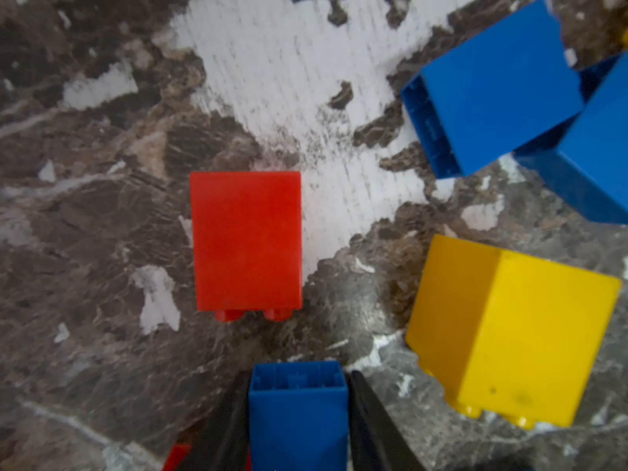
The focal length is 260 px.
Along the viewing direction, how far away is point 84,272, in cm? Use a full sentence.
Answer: Point 84,272 lies at roughly 8.7 centimetres from the camera.
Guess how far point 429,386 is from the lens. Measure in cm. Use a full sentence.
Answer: In camera coordinates, point 429,386 has a depth of 10.4 centimetres.
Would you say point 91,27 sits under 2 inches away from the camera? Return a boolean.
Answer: False
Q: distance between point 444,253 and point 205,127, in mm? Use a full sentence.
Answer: Point 444,253 and point 205,127 sit about 87 millimetres from each other.
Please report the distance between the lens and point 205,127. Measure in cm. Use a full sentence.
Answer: The range from the camera to point 205,127 is 8.6 centimetres.
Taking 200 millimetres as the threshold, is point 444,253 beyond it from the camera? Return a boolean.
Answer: False
